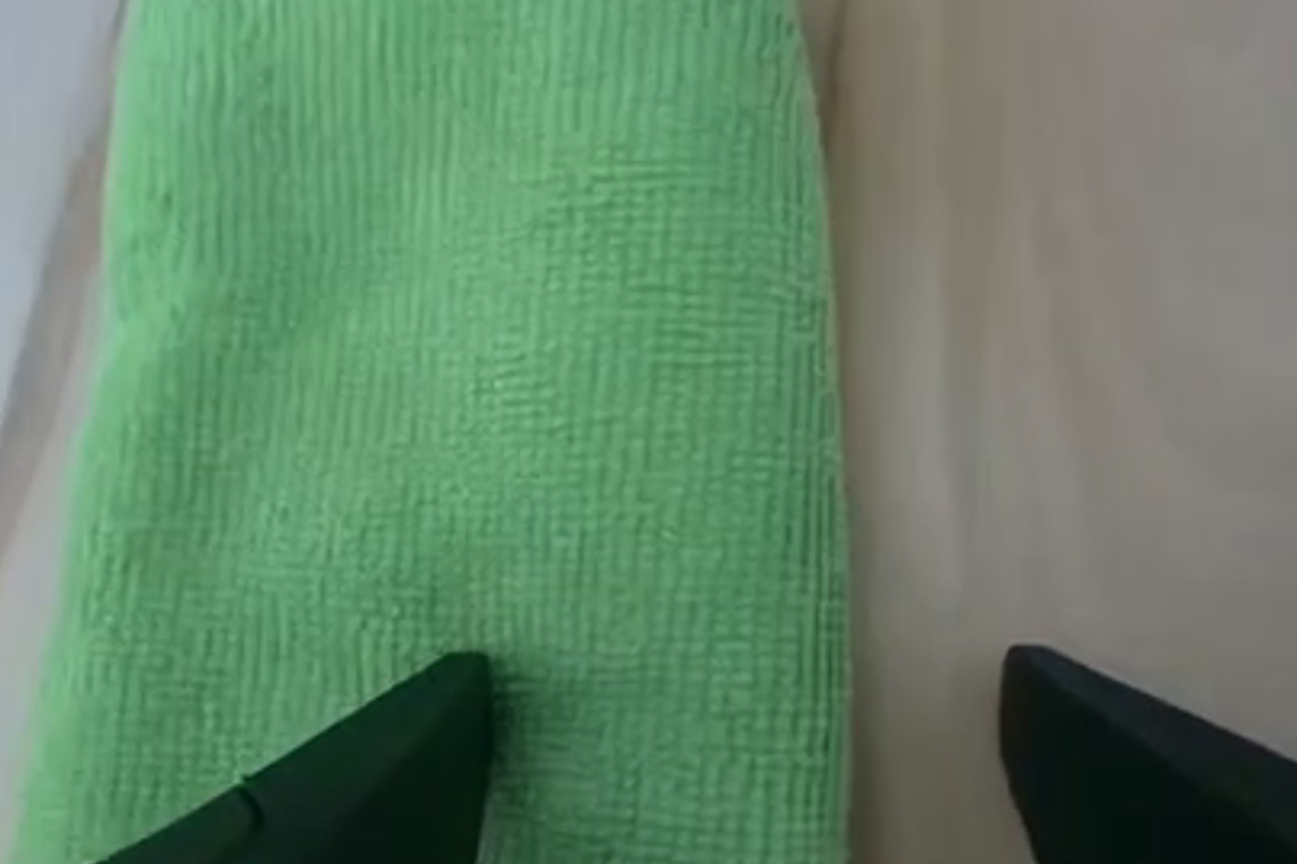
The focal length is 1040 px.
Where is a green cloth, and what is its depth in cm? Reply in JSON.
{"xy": [460, 438], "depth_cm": 11.5}
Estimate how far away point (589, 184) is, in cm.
11.6
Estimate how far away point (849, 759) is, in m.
0.104
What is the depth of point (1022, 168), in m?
0.115
